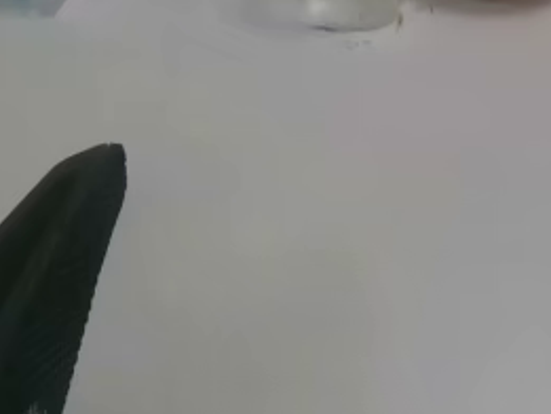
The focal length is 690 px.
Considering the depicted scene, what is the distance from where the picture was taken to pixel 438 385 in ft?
0.834

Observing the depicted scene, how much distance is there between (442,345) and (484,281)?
0.042m

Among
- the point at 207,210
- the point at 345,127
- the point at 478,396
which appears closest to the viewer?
the point at 478,396

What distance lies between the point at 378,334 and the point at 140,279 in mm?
103

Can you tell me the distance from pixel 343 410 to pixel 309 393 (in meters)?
0.014

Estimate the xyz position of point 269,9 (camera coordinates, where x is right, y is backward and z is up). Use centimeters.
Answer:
(-0.4, -48.1, 13.8)

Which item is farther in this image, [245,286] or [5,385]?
[245,286]

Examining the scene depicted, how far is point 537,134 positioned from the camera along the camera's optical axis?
1.230 ft

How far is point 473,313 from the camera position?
28.0 centimetres

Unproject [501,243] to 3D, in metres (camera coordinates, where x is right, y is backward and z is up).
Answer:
(0.104, -0.310, -0.017)

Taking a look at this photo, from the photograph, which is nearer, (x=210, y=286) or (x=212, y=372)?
(x=212, y=372)

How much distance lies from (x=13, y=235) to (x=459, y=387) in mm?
200

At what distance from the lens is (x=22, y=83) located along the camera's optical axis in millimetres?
411

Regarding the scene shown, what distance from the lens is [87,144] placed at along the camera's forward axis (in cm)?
36.7

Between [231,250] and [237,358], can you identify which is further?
[231,250]

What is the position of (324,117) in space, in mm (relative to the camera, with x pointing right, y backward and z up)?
(28, -386, 50)

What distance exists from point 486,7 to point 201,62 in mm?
214

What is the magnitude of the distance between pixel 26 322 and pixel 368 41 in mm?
396

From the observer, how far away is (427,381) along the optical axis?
25.6 cm

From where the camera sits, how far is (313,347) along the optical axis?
268 millimetres

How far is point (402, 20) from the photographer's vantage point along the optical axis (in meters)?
0.470

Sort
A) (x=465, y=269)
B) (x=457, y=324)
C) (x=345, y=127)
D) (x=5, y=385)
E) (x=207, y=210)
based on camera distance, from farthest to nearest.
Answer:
(x=345, y=127), (x=207, y=210), (x=465, y=269), (x=457, y=324), (x=5, y=385)

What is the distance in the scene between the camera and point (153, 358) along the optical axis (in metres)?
0.266
